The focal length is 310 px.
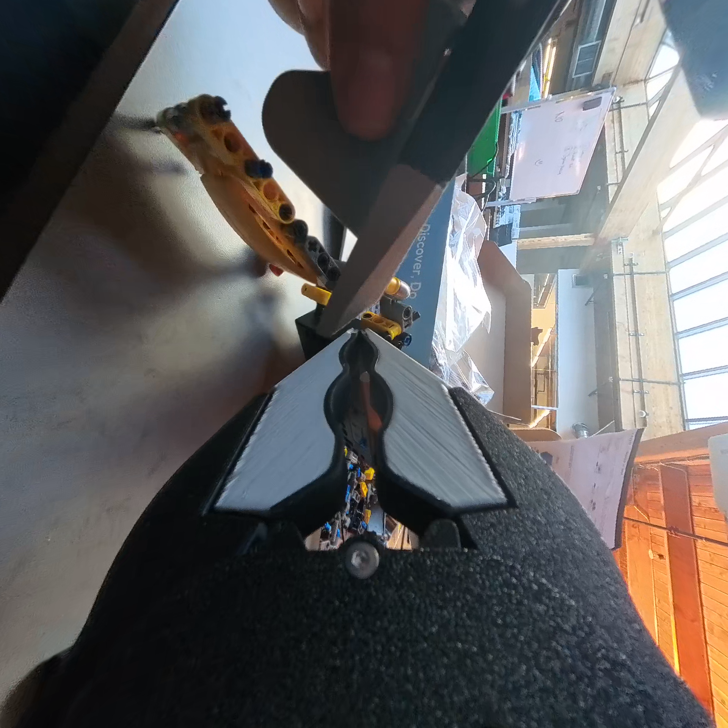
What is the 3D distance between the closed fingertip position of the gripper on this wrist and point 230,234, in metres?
0.078

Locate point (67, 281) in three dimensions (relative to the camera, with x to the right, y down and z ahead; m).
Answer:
(-0.087, -0.024, 0.090)

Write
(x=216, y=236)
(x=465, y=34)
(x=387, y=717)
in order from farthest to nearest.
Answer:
(x=216, y=236) > (x=465, y=34) > (x=387, y=717)

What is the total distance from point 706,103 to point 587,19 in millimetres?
7307

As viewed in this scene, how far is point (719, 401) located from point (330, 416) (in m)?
7.580

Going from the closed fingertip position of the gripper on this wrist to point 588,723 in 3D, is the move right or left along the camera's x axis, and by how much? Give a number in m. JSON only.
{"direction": "right", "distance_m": 0.027}

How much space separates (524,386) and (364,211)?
0.662 m

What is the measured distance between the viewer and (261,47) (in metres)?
0.151

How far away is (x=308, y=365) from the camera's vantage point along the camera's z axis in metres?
0.108

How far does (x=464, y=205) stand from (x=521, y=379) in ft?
1.402

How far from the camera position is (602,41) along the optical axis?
4746mm

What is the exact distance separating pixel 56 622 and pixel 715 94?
274 mm

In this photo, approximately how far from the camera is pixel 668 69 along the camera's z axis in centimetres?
488.3

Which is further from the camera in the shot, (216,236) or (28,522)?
(216,236)

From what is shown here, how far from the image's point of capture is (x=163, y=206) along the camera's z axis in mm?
114

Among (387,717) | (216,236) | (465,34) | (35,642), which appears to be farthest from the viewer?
(216,236)

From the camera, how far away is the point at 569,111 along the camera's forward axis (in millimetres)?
2352

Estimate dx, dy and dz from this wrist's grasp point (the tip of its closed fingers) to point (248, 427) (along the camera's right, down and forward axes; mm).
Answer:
(-31, 31, -70)

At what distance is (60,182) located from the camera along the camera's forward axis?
88 mm

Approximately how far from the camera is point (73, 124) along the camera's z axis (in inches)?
3.49

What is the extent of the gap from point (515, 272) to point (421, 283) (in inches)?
16.63

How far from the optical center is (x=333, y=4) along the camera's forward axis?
0.236ft

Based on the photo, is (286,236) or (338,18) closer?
(338,18)

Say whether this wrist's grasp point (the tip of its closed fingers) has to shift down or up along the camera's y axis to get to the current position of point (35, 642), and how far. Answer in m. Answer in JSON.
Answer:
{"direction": "down", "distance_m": 0.095}

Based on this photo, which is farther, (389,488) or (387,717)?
(389,488)

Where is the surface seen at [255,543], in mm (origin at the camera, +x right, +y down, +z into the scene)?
(-21, 34, 58)

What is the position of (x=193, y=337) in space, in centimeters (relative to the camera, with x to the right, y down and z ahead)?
(-7.2, -1.1, 12.9)
